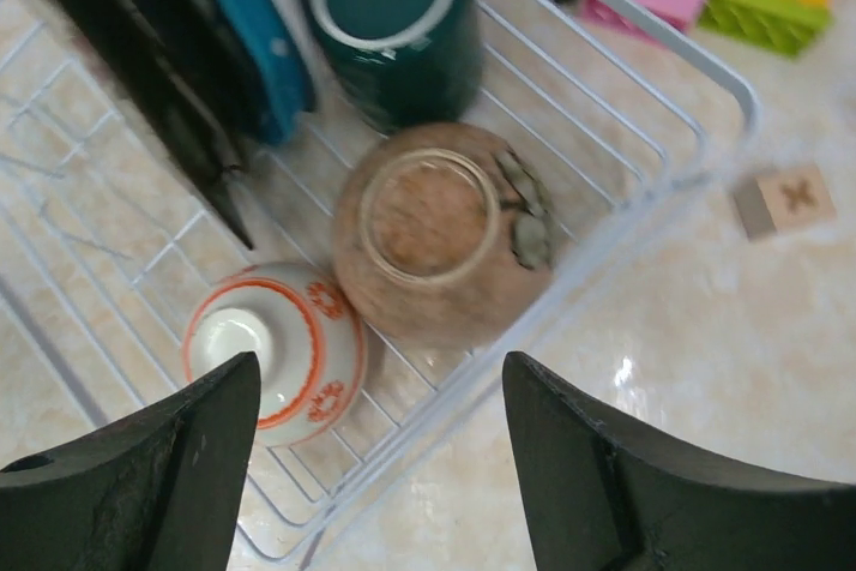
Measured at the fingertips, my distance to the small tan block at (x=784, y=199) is 25.2 cm.
